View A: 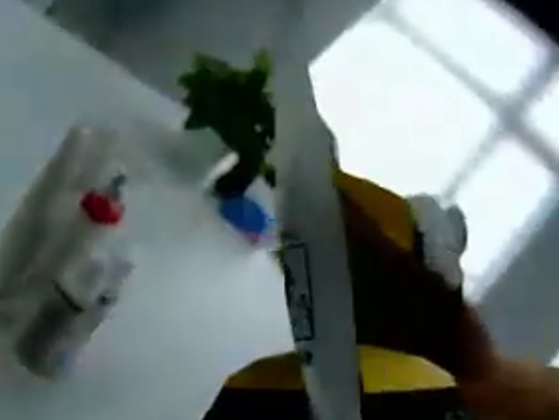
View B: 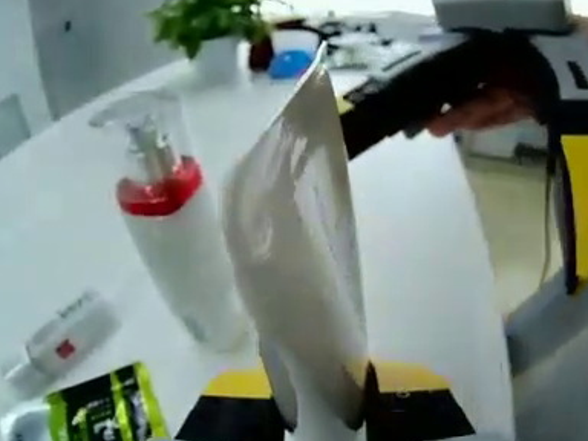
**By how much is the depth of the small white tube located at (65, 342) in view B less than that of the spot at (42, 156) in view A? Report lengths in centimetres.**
33.3 cm.

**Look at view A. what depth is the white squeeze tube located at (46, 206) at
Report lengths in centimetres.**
Approx. 24.1 cm.

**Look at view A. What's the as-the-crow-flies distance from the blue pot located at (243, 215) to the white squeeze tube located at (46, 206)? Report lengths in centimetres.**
Approx. 79.9 cm.

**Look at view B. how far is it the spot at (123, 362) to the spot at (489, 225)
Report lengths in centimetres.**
Approx. 158.2 cm.

